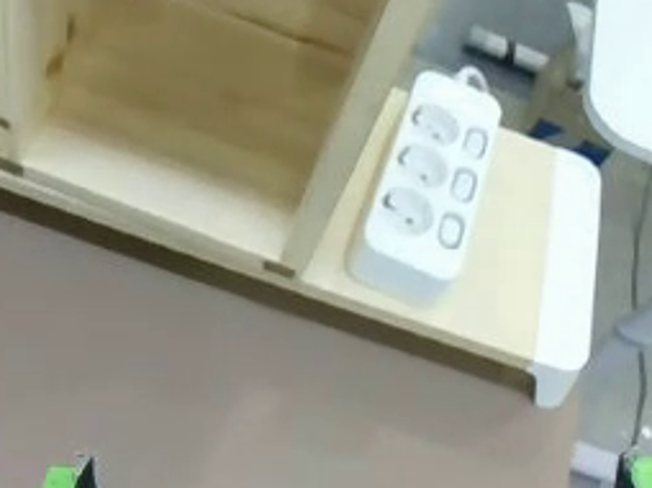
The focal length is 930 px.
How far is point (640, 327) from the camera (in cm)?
126.6
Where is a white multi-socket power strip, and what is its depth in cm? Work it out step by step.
Location: (411, 245)
Opposite edges: (386, 164), (479, 200)
Size in pixels = √((479 − 386)² + (200 − 164)²) = 100 px
Actual size ≈ 6.9 cm
Depth = focal length × actual size ÷ size in pixels = 930 × 6.9 ÷ 100 = 64.2 cm
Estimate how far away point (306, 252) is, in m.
0.581
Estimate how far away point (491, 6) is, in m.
2.515
